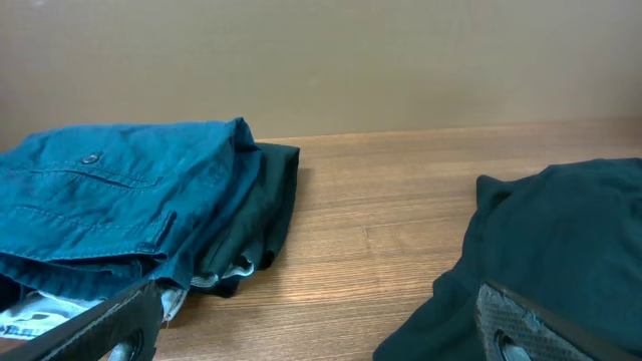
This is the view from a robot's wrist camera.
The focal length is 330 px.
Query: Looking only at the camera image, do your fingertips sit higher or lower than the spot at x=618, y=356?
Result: higher
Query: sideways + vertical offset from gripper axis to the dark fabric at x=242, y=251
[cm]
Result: 6.9 left; 10.8 down
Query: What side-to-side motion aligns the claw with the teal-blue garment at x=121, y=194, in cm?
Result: 17.6 left
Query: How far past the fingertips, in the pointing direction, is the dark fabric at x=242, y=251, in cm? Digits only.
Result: 15.7
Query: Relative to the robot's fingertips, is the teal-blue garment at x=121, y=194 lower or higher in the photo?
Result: higher
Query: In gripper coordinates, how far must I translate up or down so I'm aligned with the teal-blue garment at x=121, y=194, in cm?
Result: 6.4 down
